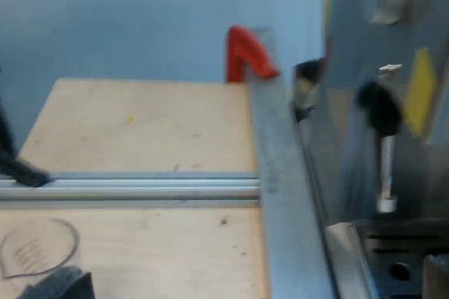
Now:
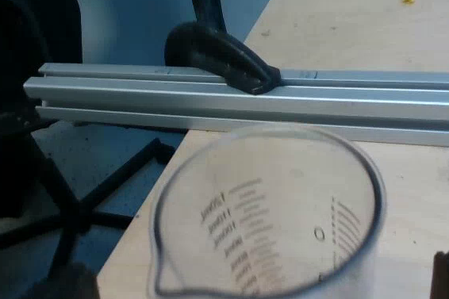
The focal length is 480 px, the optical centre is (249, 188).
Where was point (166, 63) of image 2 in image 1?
out of view
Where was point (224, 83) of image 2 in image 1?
[15, 180]
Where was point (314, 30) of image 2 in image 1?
[71, 139]
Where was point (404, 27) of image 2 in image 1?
[127, 137]
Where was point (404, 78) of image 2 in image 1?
[120, 175]
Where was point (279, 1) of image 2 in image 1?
[46, 116]
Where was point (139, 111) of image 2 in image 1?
out of view
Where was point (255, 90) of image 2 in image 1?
[35, 184]
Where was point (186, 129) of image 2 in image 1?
out of view
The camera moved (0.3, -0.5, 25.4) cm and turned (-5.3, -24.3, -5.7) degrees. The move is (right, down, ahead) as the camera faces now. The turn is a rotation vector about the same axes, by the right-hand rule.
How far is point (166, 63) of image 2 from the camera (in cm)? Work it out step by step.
Same point in image 1: out of view, so can't triangulate
Estimated depth ~ 33.1 cm
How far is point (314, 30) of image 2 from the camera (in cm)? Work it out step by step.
Same point in image 1: (71, 139)
Lens distortion: small
With the camera's turn undone = (71, 139) rotated by (5.3, 24.3, 5.7) degrees = (289, 90)
Shift in y = 90 - 30 = 60 px
Pixels from centre = 90 - 188 = -98 px
Depth = (focal length * move down - pixels from centre * move ahead) / shift = (480 * (-0.5) - (-98) * 25.4) / 60 = (-240 - (-2489.2)) / 60 = 2249.2 / 60 = 37.5 cm
